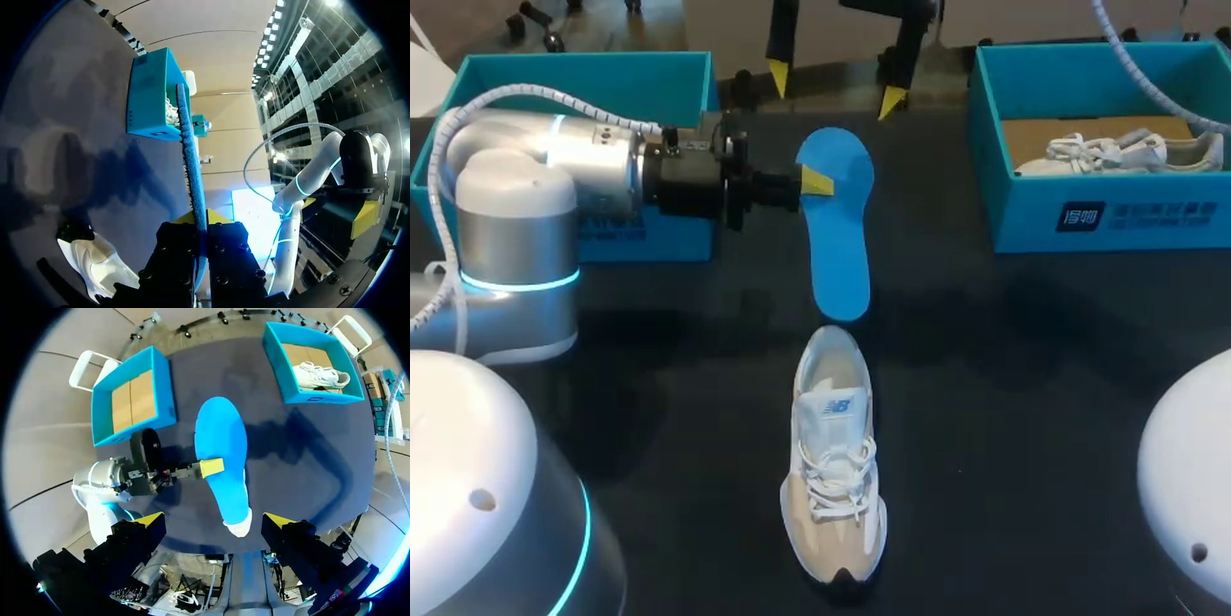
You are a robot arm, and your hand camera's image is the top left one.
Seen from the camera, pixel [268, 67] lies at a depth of 542cm.
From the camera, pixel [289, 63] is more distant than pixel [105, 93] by 363cm.
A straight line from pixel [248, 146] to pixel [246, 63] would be 148cm long.
